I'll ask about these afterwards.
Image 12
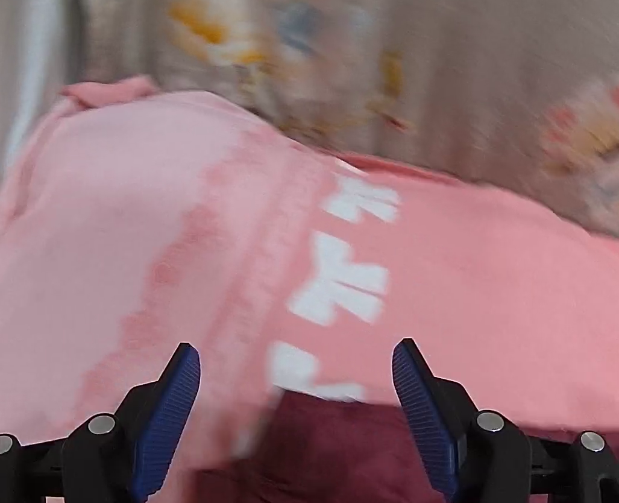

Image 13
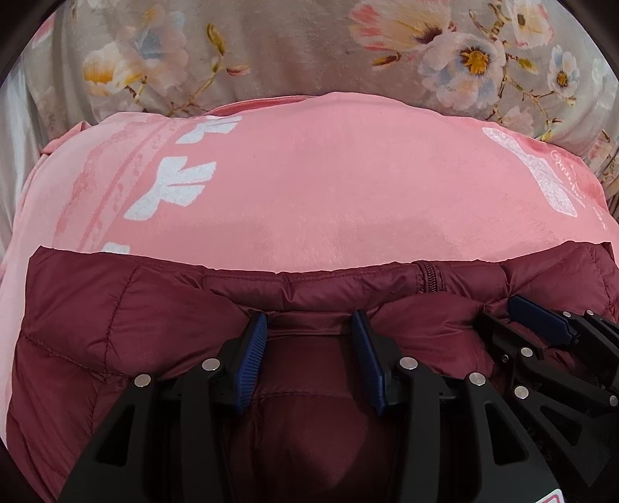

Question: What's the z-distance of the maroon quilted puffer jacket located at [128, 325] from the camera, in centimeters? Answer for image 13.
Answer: About 9.0 cm.

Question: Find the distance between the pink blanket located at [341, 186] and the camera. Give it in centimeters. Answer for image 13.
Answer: That's 22.1 cm.

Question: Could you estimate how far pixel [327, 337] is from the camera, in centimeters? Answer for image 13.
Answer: The camera is 11.3 cm from pixel [327, 337].

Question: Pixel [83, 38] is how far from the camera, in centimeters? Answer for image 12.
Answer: Around 36.4 cm.

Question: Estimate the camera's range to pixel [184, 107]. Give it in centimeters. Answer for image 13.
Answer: Pixel [184, 107] sits about 36.2 cm away.

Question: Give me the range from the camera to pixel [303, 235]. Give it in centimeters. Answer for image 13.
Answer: Pixel [303, 235] sits about 18.2 cm away.

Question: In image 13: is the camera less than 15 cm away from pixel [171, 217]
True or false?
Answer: false

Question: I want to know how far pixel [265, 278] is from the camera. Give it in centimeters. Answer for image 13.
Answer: That's 12.1 cm.

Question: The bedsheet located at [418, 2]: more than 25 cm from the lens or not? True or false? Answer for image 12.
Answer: true

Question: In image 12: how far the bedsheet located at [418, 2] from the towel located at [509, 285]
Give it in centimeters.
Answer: roughly 35.5 cm

